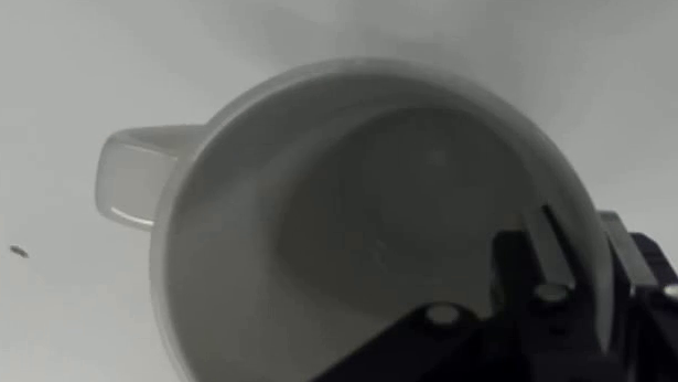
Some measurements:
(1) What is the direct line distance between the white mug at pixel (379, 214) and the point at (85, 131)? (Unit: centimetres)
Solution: 10.8 centimetres
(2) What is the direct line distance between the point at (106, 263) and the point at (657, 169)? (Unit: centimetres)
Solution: 19.0 centimetres
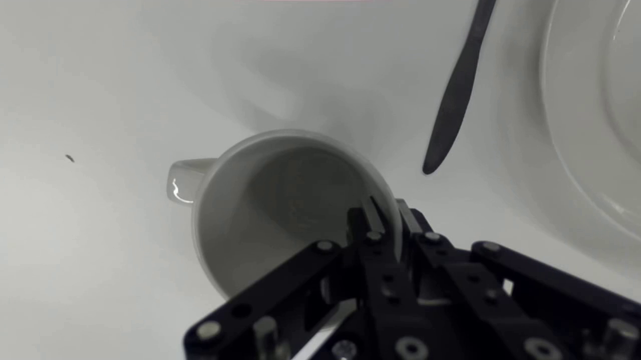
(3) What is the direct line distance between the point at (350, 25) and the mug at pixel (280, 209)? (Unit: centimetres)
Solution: 12.9 centimetres
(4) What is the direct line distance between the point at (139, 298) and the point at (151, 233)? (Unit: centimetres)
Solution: 5.8 centimetres
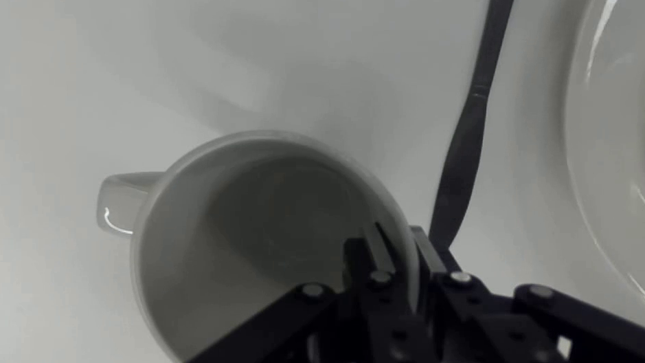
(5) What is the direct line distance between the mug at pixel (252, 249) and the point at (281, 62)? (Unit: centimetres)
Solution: 9.3 centimetres
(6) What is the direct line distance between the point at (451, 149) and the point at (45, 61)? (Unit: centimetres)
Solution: 21.0 centimetres
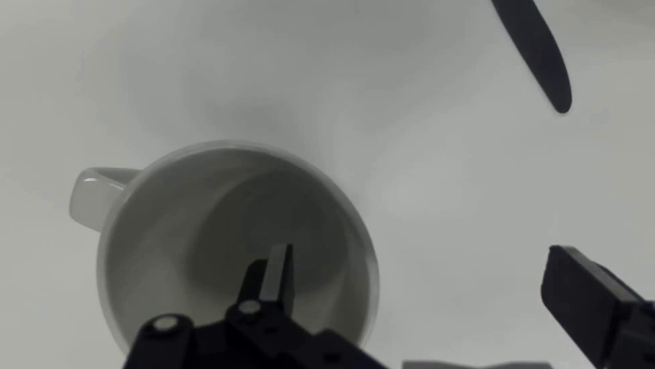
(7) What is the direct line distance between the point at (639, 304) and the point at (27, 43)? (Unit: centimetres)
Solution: 29.1 centimetres
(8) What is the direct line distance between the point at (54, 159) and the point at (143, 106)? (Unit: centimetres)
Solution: 5.7 centimetres
